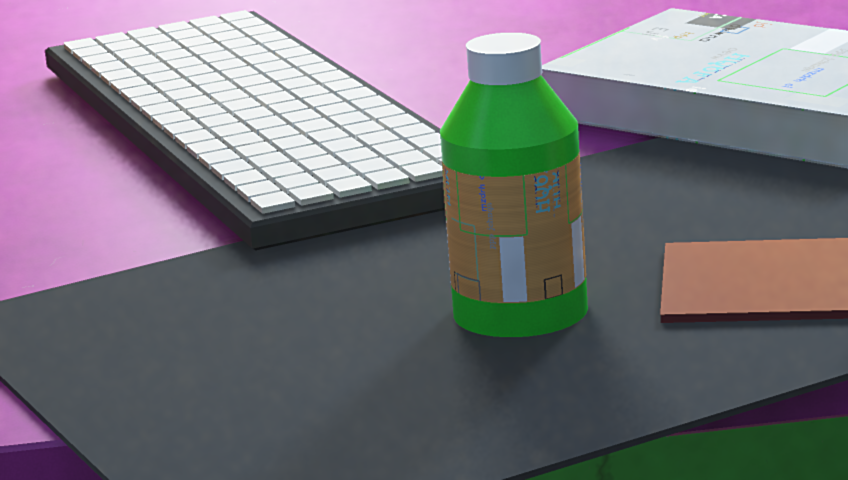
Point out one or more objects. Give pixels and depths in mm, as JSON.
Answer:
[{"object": "bottle", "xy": [513, 195], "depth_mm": 993}]

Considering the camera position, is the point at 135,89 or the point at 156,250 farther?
the point at 135,89

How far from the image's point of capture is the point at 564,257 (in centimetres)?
100.9

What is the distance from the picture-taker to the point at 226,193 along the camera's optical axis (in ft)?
3.830

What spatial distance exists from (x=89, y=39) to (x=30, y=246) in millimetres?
291

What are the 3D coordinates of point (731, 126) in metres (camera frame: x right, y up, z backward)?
(0.150, 0.055, -1.216)

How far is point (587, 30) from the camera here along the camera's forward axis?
4.750 feet

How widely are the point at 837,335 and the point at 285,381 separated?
0.723 feet

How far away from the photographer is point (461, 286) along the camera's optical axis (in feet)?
3.346

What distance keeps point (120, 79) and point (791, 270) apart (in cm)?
45.2

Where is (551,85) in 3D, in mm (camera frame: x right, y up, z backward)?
(66, 79, -1280)

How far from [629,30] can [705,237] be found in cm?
25.4

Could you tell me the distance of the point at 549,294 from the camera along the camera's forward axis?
1.010 metres

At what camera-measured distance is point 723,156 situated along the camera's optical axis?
1208 millimetres

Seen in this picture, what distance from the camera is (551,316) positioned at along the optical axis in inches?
39.90

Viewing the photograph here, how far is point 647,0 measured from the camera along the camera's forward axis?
1.501 meters

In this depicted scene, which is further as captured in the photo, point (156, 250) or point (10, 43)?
point (10, 43)

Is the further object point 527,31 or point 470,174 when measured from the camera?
point 527,31
